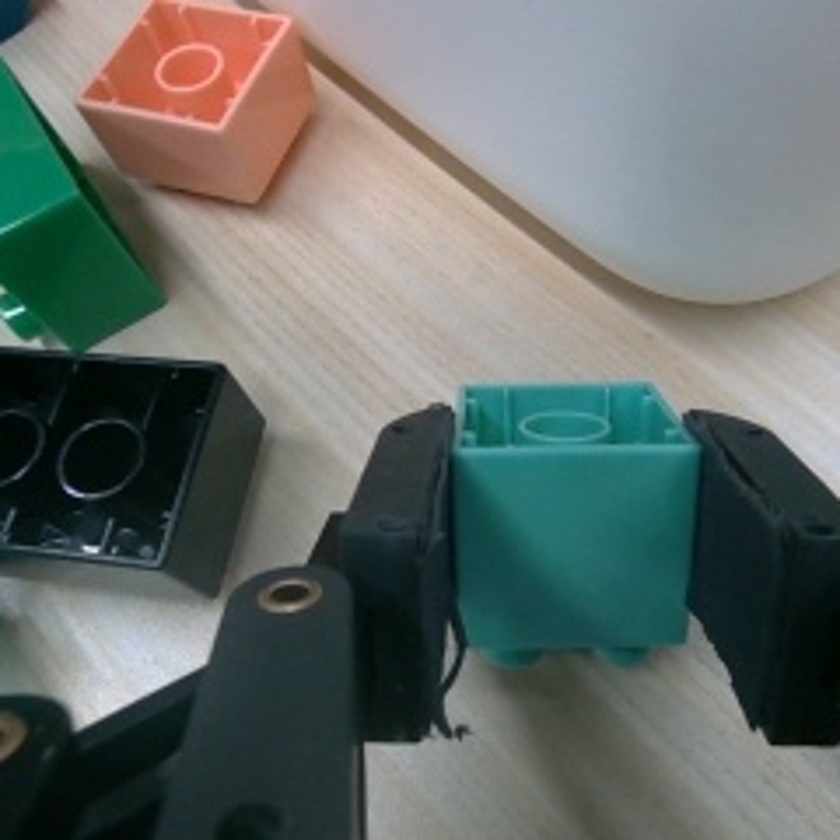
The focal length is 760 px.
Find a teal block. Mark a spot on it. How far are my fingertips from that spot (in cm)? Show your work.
Where the fingertips would meet: at (562, 464), depth ~ 11.2 cm
Teal block: at (572, 453), depth ~ 8.4 cm
Forward = object depth - fingertip depth = 8.4 - 11.2 = -2.8 cm
Right of the fingertips ~ -0.1 cm
Down from the fingertips ~ -0.3 cm
Straight-line distance = sqrt(forward**2 + right**2 + down**2) = sqrt((-2.8)**2 + (-0.1)**2 + (-0.3)**2) = 2.8 cm
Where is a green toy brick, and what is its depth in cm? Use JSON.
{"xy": [1, 190], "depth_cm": 12.1}
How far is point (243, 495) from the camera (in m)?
0.125
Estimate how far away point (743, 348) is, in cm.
13.7
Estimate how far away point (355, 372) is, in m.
0.139
